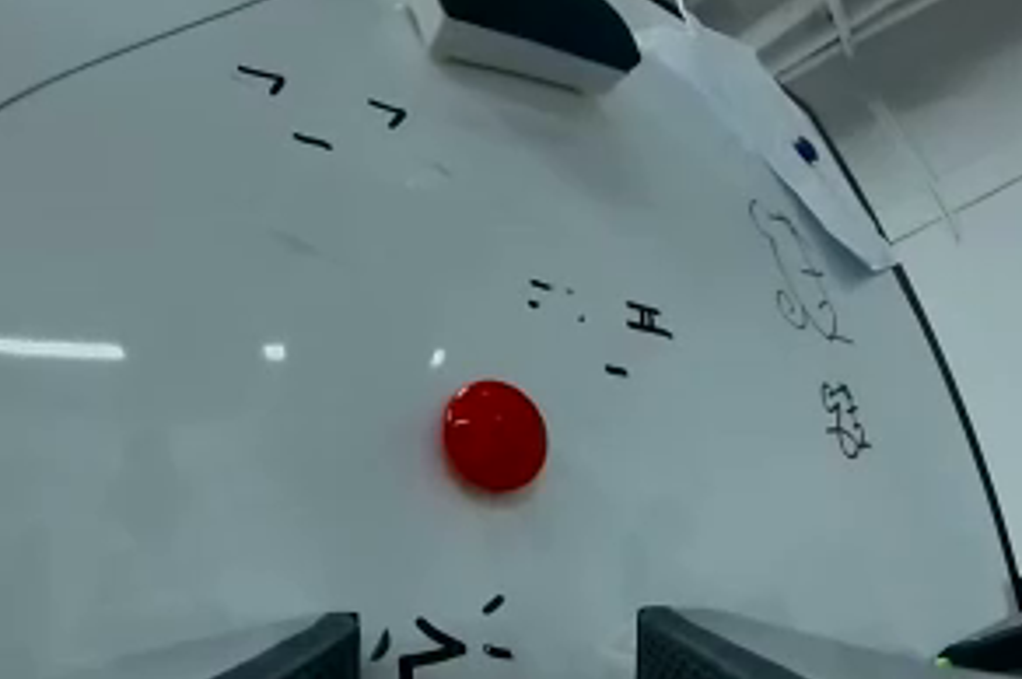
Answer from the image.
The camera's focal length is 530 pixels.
Operator: In the real world, how wide is the red magnet, in millimeters? Digits only.
Robot: 28
Operator: please estimate depth for the red magnet
Measure in millimeters. Digits only.
Robot: 134
Operator: I'd like the distance from the camera to the eraser. Measure in millimeters. Digits only.
Robot: 210
